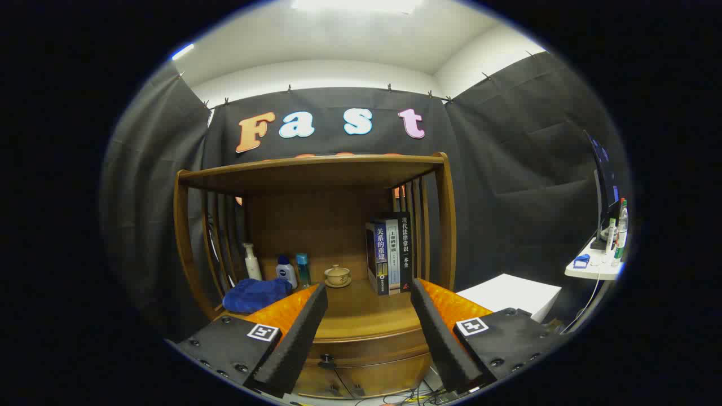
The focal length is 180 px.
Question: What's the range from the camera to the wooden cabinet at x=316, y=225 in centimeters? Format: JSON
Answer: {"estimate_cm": 64.1}

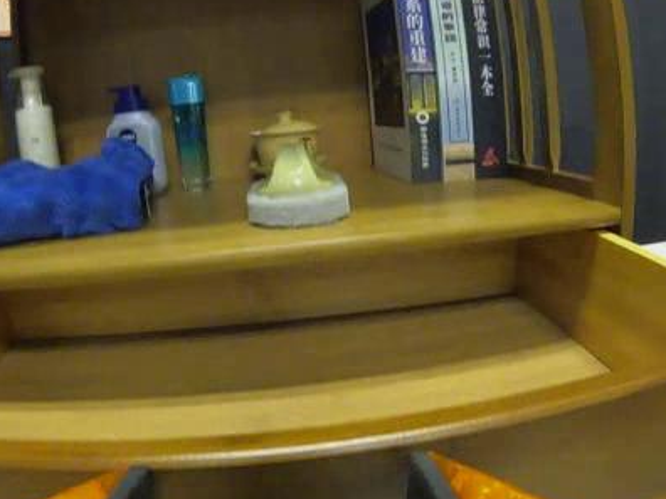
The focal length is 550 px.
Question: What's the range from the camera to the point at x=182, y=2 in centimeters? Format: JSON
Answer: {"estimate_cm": 61.4}

